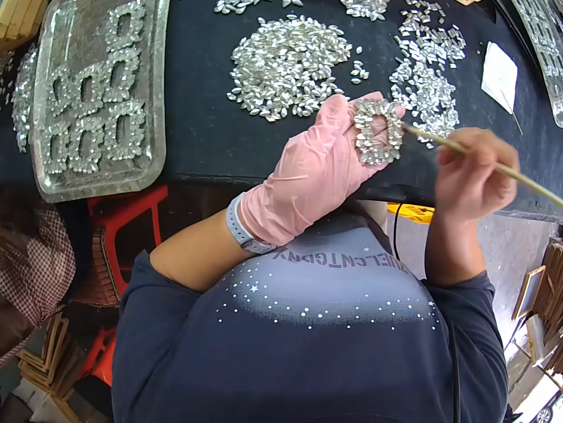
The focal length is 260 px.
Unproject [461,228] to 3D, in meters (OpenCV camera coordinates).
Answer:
(0.181, 0.016, 0.213)

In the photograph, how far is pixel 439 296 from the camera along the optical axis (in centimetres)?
25.9

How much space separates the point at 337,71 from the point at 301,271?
20.0 centimetres

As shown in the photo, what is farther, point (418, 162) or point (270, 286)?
point (418, 162)

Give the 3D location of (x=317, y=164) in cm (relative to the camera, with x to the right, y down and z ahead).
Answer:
(2.7, -3.5, 19.0)

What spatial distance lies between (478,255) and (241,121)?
1.074 ft

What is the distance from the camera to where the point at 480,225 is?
3.600 feet

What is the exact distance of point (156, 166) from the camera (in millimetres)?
220

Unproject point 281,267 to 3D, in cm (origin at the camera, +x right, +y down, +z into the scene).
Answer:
(0.0, 5.1, 23.0)

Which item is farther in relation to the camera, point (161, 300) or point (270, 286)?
point (161, 300)

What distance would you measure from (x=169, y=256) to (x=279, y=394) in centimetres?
19.3

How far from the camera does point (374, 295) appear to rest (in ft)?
0.691

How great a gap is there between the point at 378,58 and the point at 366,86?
4.0 centimetres

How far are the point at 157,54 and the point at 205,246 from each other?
0.202m

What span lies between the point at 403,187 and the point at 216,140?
20.3 centimetres

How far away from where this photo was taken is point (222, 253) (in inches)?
10.10

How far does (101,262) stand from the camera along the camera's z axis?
1.778 ft

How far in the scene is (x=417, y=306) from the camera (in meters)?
0.205

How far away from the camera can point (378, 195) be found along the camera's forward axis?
265 millimetres

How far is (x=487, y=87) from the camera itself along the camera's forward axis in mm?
240

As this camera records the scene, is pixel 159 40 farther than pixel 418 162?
No
